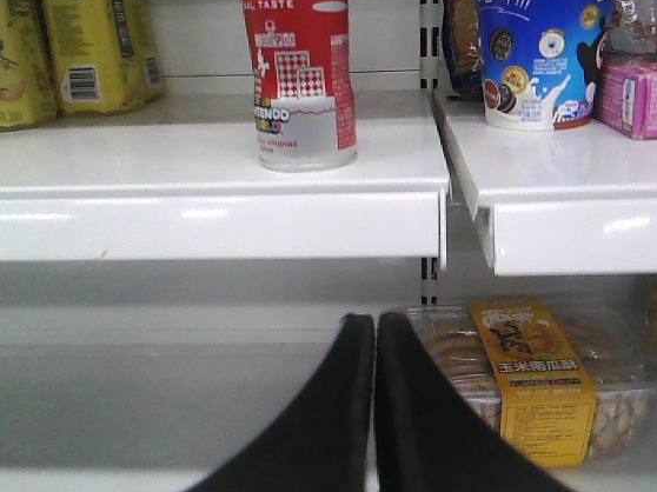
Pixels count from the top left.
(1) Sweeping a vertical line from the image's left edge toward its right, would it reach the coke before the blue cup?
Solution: yes
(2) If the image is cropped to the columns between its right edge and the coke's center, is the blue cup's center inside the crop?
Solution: yes
